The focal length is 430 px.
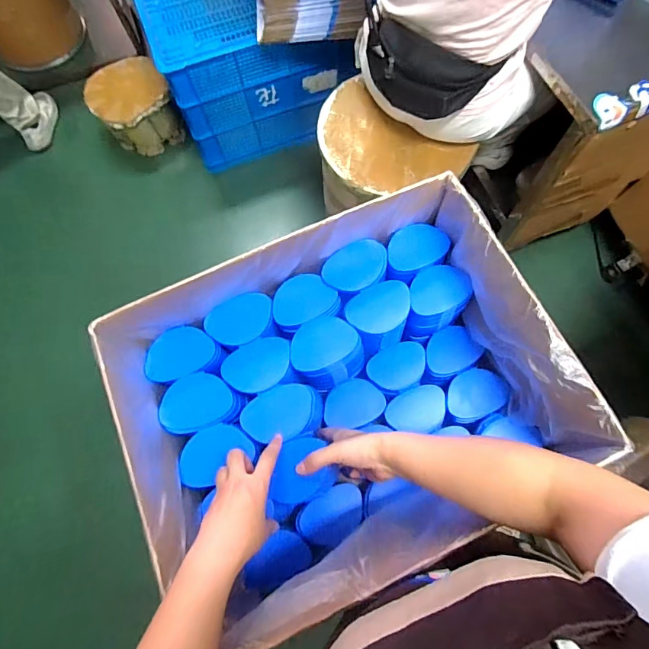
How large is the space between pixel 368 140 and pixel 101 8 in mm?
1577

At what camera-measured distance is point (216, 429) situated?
22.47 inches

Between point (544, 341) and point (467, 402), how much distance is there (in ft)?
0.64

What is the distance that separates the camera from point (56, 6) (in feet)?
5.70

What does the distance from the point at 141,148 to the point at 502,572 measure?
180.7cm

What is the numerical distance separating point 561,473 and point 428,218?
38.7 centimetres

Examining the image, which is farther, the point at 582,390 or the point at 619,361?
the point at 619,361

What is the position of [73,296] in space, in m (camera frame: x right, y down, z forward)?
(-1.058, -0.127, 1.882)

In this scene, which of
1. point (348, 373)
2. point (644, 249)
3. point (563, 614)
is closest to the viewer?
point (563, 614)

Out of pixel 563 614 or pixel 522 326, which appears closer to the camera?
pixel 563 614

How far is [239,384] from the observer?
591 mm

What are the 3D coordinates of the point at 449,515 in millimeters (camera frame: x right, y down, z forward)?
(140, 208, 484)

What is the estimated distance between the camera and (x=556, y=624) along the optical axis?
0.786 ft

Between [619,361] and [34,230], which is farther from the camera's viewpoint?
[34,230]

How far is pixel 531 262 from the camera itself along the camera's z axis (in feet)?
5.53

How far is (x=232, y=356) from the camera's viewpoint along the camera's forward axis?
1.963 feet

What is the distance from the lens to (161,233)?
1.84 meters

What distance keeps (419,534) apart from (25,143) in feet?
6.26

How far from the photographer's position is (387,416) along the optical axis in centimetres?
66.9

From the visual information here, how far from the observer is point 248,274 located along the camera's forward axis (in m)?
0.57

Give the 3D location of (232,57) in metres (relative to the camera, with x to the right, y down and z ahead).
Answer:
(-0.277, -0.815, 1.276)

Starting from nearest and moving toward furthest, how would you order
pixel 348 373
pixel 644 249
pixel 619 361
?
pixel 348 373, pixel 644 249, pixel 619 361

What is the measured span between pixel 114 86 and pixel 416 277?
1.51 m
